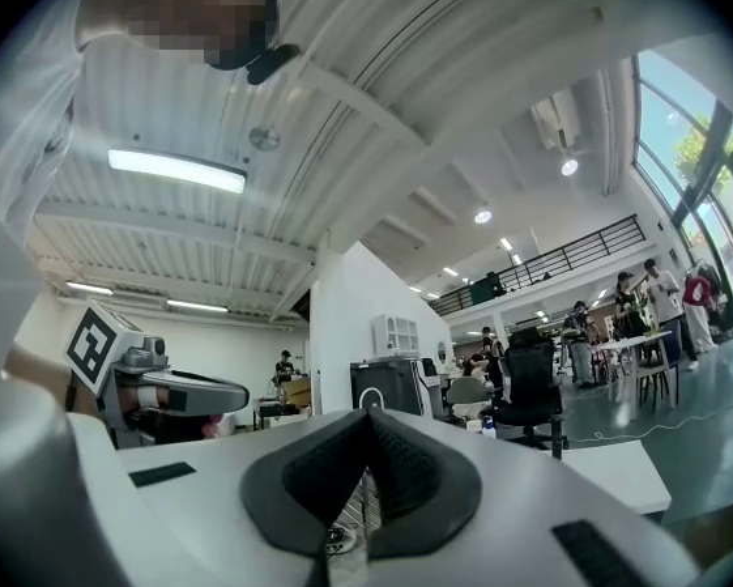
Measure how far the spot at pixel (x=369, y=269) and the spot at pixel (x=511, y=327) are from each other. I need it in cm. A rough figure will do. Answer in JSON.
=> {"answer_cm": 526}
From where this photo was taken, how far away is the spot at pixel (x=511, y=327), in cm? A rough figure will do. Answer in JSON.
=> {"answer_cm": 552}
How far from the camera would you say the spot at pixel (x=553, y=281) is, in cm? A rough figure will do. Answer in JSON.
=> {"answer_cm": 420}
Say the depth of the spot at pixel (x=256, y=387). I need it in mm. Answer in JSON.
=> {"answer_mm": 3826}
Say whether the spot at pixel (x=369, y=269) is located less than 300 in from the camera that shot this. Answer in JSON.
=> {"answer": true}
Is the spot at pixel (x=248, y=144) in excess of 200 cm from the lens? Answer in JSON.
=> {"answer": false}
